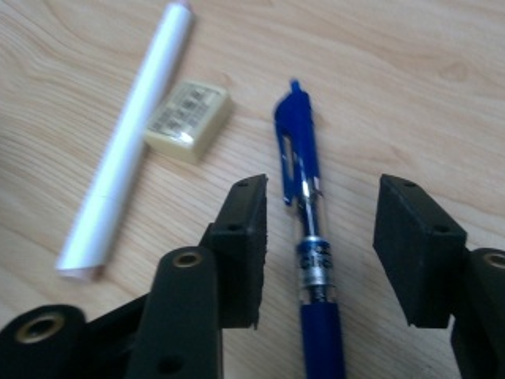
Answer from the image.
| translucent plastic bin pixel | no translucent plastic bin in view |
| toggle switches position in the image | not found |
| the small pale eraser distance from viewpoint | 13.3 cm |
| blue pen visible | true |
